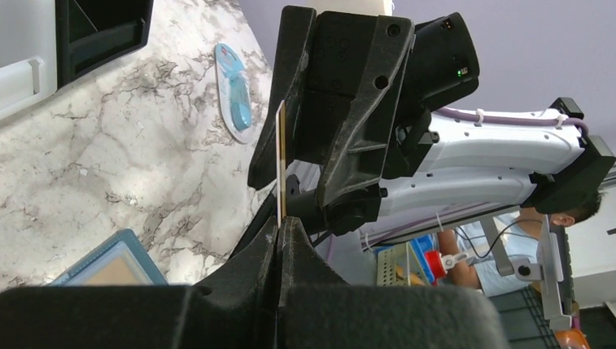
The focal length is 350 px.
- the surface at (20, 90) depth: 20.1 cm
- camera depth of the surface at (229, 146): 45.7 cm
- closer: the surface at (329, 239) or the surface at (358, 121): The surface at (358, 121)
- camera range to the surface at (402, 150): 34.2 cm
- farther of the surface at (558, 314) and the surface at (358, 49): The surface at (558, 314)
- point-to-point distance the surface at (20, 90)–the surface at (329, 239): 52.7 cm
